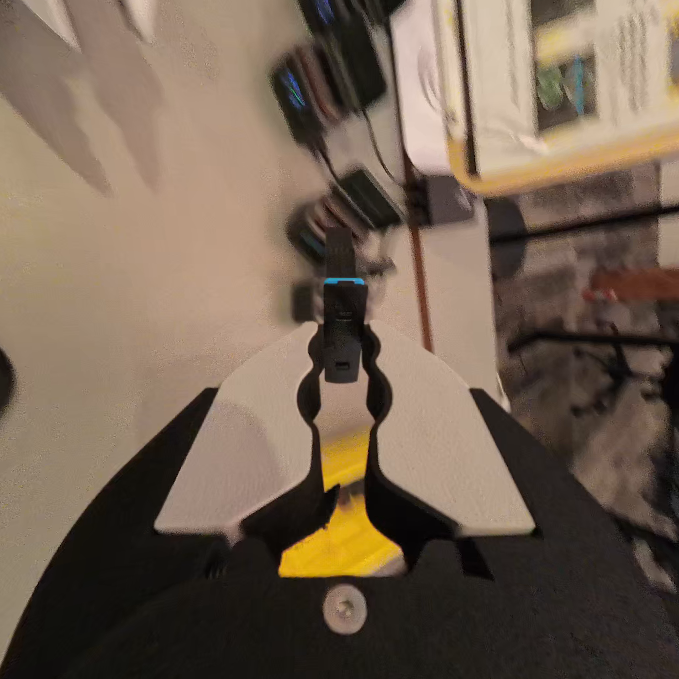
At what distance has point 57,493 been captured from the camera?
292 millimetres

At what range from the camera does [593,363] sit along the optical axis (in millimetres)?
2517

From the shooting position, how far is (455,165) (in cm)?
40.4

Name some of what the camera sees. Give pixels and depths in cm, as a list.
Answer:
- pale tabletop [96,268]: 30.1 cm
- black battery [343,329]: 13.5 cm
- yellow-edged printed board [594,31]: 32.6 cm

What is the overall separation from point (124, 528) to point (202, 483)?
0.014 meters

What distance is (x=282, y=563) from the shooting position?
14.22 inches

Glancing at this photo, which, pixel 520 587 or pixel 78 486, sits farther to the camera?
pixel 78 486

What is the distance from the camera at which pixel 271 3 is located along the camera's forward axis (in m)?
0.375

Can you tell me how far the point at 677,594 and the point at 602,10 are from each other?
3.686 ft

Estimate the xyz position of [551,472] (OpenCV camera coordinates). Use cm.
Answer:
(4.2, 2.6, 7.1)

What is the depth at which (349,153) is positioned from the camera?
43.7 cm

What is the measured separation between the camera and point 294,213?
399 millimetres

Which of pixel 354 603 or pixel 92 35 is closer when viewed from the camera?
pixel 354 603

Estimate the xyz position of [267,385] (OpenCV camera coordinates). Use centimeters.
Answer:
(-1.9, 1.2, 9.6)

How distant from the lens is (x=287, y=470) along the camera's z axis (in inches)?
2.85

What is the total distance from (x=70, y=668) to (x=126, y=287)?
31.5 centimetres

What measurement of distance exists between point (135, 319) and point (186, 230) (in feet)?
0.300
